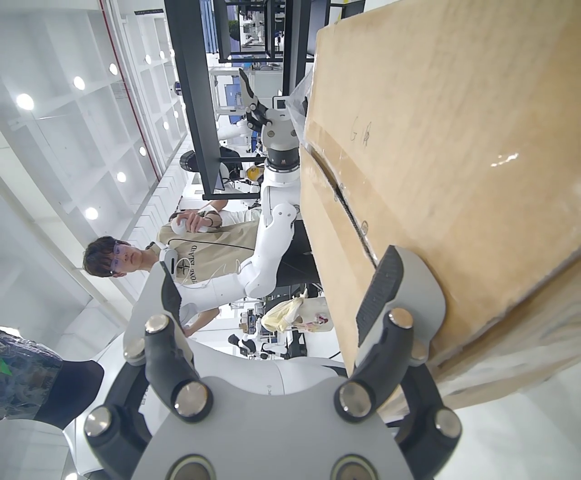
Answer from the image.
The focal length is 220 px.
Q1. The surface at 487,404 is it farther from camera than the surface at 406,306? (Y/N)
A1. Y

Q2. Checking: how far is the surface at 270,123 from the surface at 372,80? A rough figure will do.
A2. about 0.25 m

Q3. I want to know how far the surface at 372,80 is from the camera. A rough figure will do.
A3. about 0.13 m

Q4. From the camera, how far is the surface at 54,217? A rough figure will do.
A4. about 2.76 m

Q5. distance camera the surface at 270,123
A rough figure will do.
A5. about 0.35 m

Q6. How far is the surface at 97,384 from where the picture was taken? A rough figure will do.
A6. about 0.41 m

